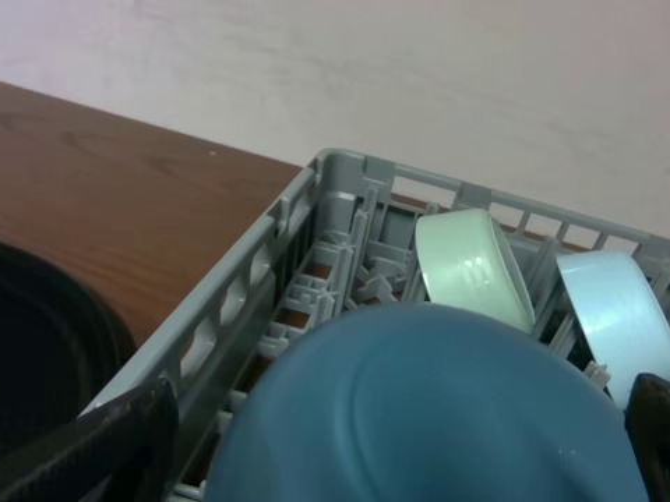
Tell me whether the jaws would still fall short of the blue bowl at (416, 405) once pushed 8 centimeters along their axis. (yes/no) No.
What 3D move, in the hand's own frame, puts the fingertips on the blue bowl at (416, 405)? 0.7 centimeters to the right, then 5.0 centimeters down, then 5.6 centimeters forward.
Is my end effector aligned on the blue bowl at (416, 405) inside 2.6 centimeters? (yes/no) No.
